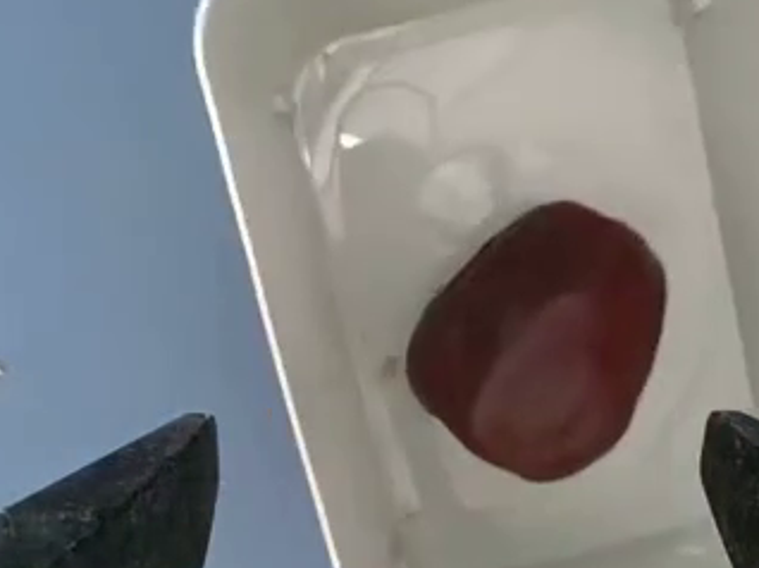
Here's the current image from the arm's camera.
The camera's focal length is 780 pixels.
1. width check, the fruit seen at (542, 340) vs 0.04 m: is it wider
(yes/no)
Yes
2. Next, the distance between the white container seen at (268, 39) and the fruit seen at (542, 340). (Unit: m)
Approximately 0.103 m
